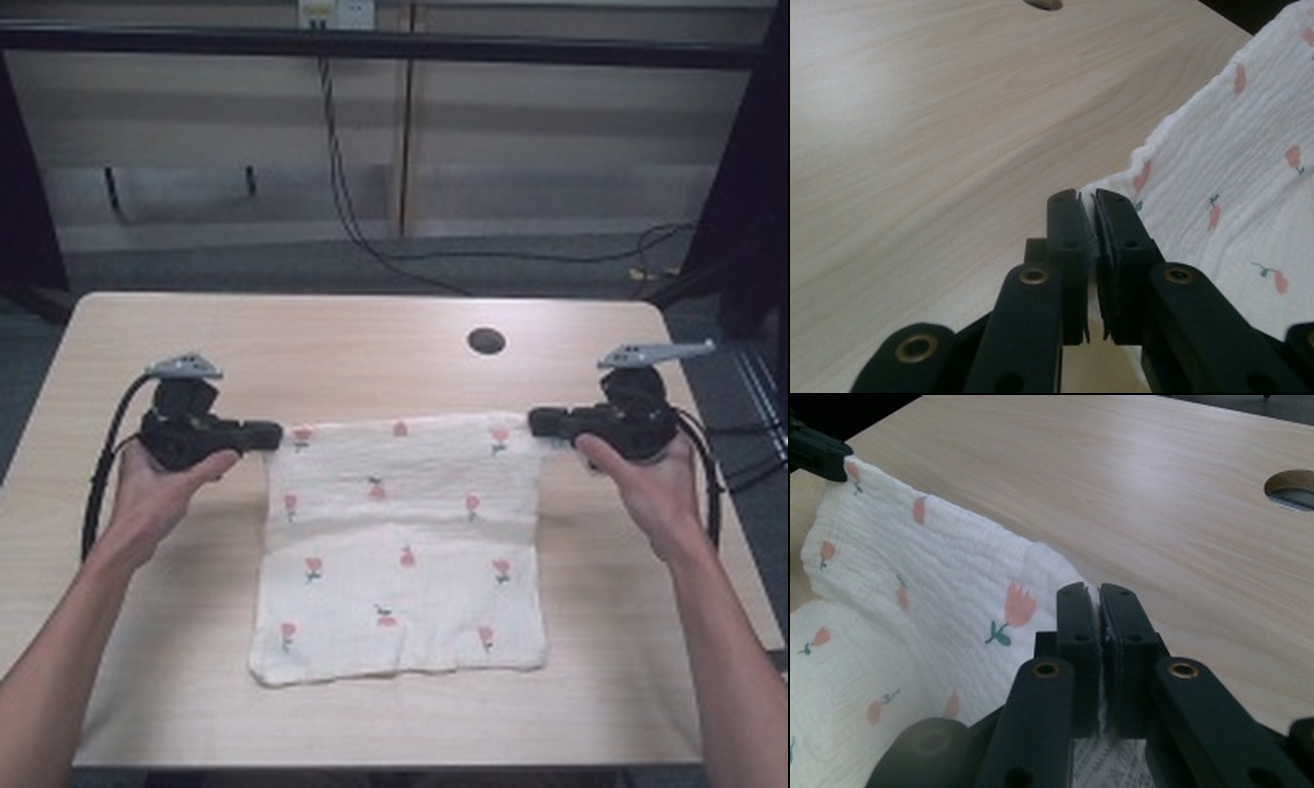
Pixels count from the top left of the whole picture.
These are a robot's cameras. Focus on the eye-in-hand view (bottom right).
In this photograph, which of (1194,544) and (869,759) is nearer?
(869,759)

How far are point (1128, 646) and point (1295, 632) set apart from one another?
174 millimetres

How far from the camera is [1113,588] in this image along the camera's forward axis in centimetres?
10.6

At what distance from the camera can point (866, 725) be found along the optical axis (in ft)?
0.751

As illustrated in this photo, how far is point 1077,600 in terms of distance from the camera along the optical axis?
96 mm

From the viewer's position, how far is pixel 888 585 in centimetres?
25.6

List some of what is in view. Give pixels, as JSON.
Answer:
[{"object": "cloth", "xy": [920, 584]}]

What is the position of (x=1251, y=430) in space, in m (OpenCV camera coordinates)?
(0.182, -0.148, 0.319)

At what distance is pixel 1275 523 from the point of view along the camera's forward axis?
0.249 m

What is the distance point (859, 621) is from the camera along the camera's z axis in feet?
0.926

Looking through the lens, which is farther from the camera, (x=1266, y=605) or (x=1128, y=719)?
(x=1266, y=605)

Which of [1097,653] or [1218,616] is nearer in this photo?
[1097,653]

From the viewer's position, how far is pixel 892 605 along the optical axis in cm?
25.7

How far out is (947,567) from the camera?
19.9 cm

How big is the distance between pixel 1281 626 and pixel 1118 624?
169mm

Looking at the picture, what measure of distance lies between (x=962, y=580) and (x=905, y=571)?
72 mm

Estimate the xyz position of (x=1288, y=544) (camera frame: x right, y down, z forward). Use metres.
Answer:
(0.161, -0.032, 0.236)

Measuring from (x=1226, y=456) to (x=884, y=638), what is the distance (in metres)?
0.318
